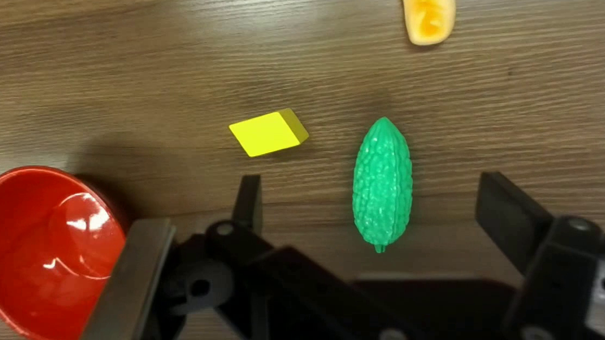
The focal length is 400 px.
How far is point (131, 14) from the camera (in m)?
0.332
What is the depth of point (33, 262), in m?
0.368
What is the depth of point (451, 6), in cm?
27.1
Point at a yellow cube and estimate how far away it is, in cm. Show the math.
Pixel: (269, 133)
Endpoints: (264, 115), (274, 151)
Apparent size = √((274 - 264)² + (151 - 115)²) = 37 px
Real size ≈ 2.7 cm
Distance = focal length × real size / apparent size = 400 × 2.7 / 37 = 29.2 cm
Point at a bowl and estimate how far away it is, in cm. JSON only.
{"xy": [45, 229], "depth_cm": 37.3}
